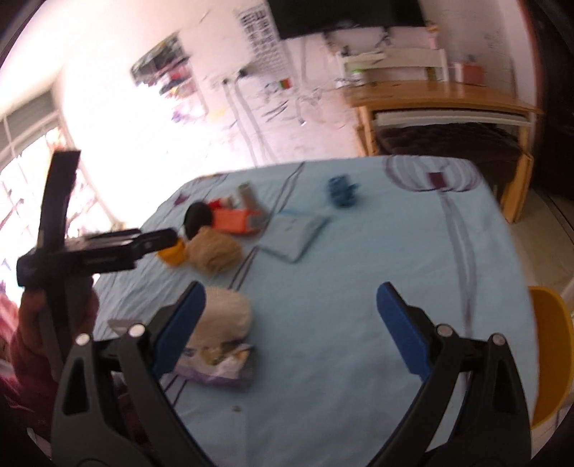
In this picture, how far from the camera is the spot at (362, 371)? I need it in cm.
The camera is 11.4 cm from the spot at (362, 371).
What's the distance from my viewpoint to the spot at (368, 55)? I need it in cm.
I'd estimate 94.2 cm.
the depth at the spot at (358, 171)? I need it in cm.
The depth is 29.3 cm.
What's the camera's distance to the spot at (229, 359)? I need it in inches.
4.9 in or so.
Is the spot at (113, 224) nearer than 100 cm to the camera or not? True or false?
false
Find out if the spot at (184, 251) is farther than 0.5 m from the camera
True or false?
false
